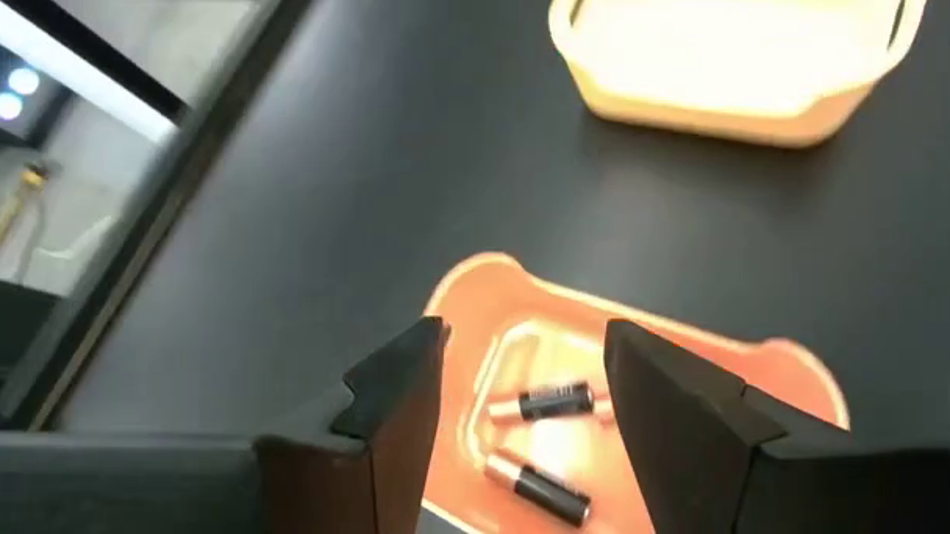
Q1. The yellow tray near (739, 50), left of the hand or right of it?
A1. Relative to the end effector, the yellow tray near (739, 50) falls on the right.

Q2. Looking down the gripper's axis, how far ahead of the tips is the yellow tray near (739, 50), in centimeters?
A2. To be level with the yellow tray near (739, 50), the gripper must still advance 19.4 cm.

